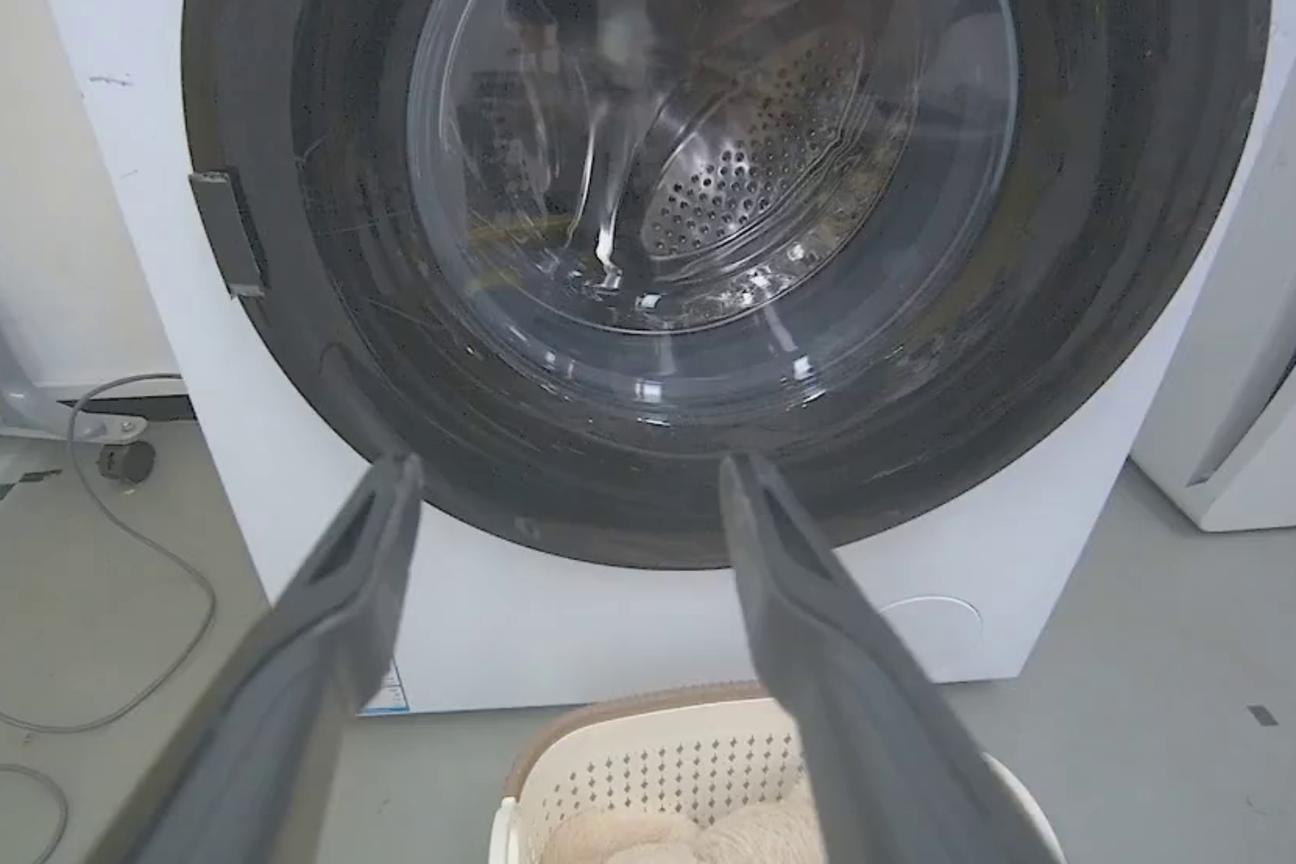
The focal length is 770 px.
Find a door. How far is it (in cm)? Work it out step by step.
Location: (1092, 205)
Edges: (244, 230), (1207, 230)
Span in pixels = 1207 - 244 = 963 px
True span: about 47.7 cm
Depth = focal length * true span / span in pixels = 770 * 47.7 / 963 = 38.1 cm
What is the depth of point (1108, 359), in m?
0.409
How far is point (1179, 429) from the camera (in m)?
0.829
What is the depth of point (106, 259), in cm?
96.4
